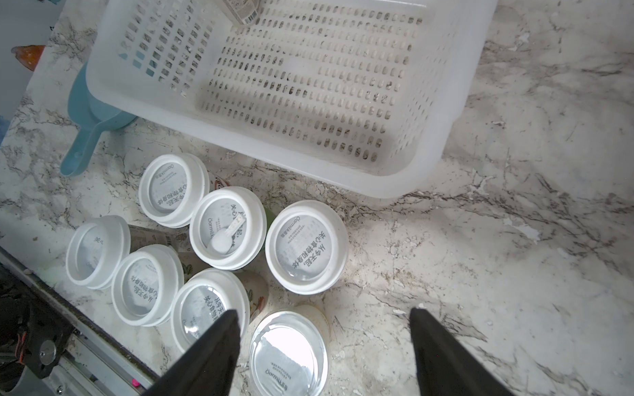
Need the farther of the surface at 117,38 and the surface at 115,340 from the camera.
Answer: surface at 115,340
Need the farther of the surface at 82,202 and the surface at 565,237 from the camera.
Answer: surface at 82,202
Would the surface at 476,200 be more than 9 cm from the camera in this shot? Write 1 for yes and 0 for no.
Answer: 1
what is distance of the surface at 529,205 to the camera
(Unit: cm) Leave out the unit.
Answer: 21.6
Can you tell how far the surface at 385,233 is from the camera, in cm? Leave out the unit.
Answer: 24.4
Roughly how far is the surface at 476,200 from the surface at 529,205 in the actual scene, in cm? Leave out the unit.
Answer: 4.4
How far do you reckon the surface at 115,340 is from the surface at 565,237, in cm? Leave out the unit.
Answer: 53.3
